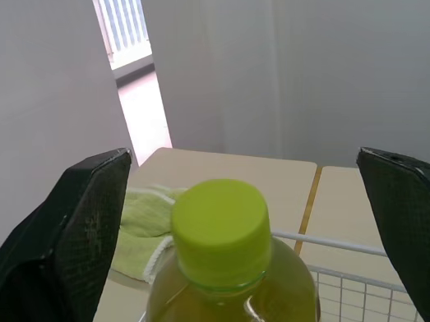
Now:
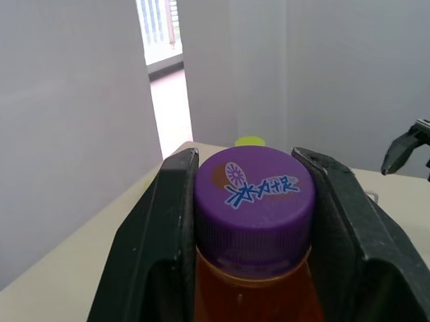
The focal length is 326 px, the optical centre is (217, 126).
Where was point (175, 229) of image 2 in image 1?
on the gripper
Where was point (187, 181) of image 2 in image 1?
on the gripper
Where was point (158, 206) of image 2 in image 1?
on the gripper
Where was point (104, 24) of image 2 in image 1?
[36, 8]
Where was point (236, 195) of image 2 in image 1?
moved
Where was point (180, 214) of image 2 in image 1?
on the gripper
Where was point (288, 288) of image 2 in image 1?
on the gripper
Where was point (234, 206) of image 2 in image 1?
moved
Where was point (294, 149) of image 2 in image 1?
on the gripper
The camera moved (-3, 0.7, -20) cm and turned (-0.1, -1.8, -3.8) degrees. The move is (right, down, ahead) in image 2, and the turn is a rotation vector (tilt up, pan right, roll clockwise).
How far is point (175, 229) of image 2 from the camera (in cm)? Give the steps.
Same point in image 1: it moves with the camera, so can't triangulate
Estimated depth ≈ 6.1 cm
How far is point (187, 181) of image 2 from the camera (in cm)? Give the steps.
Same point in image 1: it moves with the camera, so can't triangulate
Estimated depth ≈ 7.5 cm
